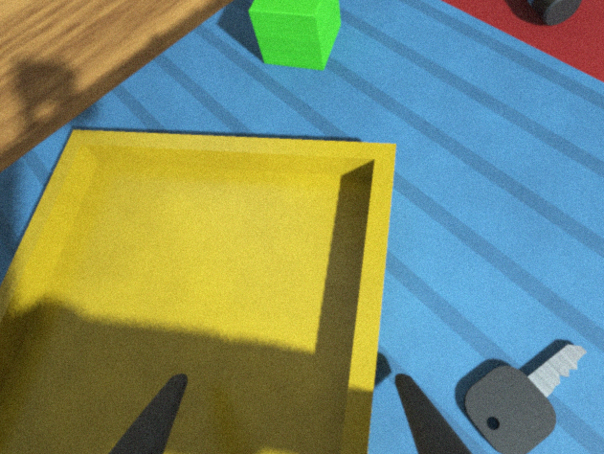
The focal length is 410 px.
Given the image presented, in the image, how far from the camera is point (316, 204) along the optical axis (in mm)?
178

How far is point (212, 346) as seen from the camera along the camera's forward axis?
15.9 centimetres

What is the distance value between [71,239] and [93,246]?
13 mm

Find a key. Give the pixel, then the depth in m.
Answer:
[519, 402], 0.135 m

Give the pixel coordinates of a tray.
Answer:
[197,297]

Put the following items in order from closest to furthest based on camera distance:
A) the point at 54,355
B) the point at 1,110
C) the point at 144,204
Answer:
the point at 54,355, the point at 144,204, the point at 1,110

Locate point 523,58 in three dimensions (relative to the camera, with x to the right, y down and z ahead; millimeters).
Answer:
(105, -80, 196)

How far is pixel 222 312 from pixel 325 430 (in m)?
0.058

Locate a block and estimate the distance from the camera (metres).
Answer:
(296,30), 0.194 metres

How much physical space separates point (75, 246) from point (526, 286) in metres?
0.191

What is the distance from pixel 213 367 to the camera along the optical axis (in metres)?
0.156

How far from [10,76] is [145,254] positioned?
0.487 m

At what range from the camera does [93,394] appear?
15.9 cm

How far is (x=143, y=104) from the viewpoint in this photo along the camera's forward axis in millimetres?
224

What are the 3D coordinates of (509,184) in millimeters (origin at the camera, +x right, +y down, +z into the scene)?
(86, -18, 171)

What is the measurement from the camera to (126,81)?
0.765 feet

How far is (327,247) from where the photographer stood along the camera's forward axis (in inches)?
6.63

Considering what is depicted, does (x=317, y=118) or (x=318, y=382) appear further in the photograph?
(x=317, y=118)

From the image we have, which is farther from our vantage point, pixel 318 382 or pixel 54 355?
pixel 54 355

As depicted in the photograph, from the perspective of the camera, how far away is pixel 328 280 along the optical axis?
16.3cm
